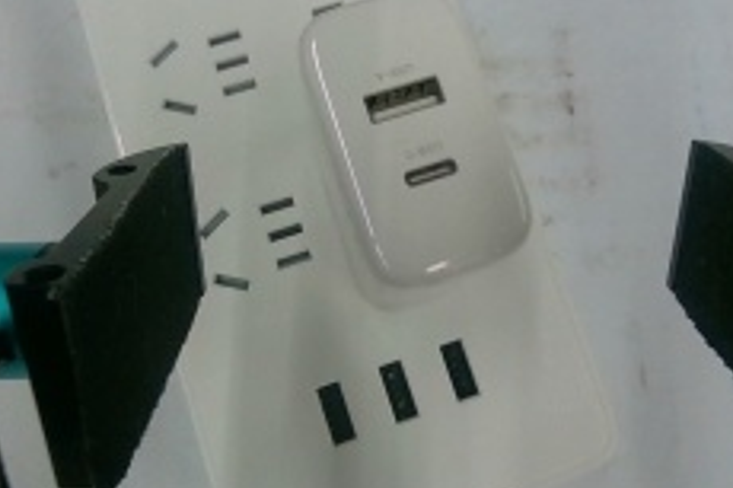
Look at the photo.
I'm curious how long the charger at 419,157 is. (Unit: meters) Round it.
I make the charger at 419,157 about 0.05 m.
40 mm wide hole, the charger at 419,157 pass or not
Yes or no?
Yes
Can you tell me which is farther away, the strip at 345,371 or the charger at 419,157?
I'd go with the strip.
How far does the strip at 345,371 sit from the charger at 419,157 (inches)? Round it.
Best guess: 2 in.
